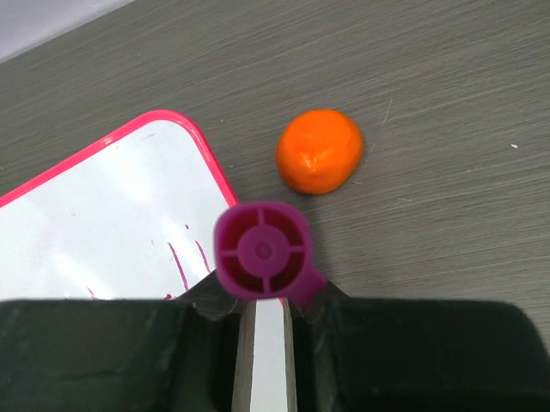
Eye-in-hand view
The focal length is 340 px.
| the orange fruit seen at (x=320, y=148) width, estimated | 0.080 meters |
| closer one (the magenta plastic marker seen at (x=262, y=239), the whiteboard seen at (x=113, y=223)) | the magenta plastic marker |
